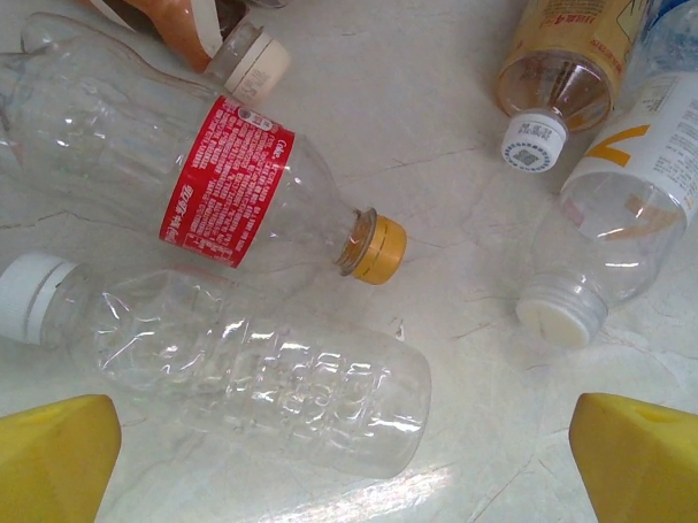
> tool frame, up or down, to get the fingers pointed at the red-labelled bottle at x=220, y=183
Go up.
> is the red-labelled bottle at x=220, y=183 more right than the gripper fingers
no
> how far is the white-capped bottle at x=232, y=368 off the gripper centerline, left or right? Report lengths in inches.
About 1.5 in to the left, I think.
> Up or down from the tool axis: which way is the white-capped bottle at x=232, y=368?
The gripper should go down.
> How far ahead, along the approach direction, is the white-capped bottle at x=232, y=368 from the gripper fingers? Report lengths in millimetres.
That'd be 53 mm.
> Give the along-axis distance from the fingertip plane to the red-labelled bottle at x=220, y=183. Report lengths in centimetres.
Estimated 7.9 cm.
